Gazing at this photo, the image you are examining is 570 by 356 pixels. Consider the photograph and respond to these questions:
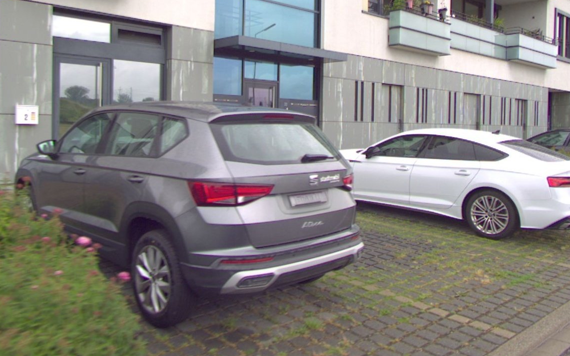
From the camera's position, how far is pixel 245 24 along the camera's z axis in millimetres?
12178

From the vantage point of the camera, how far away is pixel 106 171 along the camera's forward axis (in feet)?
13.1

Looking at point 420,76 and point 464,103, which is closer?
point 420,76

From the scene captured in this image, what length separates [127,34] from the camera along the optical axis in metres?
10.1

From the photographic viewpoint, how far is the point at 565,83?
28318 millimetres

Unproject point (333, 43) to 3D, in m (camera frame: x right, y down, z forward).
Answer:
(1.39, -3.79, 14.35)

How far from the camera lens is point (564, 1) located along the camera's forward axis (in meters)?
27.6

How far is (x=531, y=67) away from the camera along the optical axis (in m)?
24.9

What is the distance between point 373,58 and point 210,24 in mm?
6382

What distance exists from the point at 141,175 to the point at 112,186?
0.38 meters

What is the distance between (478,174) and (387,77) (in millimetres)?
9872

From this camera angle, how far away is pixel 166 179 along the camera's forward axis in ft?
11.5

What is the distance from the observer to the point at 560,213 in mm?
6486

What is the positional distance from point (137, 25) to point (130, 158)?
7115 millimetres

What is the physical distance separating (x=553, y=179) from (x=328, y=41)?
8823 mm

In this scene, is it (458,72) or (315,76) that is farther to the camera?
(458,72)

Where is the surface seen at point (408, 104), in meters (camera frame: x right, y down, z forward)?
(4.22, -2.47, 17.36)

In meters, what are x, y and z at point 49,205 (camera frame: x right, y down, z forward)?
(-2.42, 0.28, 4.96)

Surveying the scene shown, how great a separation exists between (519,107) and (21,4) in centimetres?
2277

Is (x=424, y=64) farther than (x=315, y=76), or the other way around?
(x=424, y=64)

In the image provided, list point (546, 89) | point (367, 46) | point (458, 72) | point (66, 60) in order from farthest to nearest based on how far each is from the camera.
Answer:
point (546, 89)
point (458, 72)
point (367, 46)
point (66, 60)

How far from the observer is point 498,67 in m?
22.2

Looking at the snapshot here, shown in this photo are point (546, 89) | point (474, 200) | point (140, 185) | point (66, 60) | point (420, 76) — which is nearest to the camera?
point (140, 185)
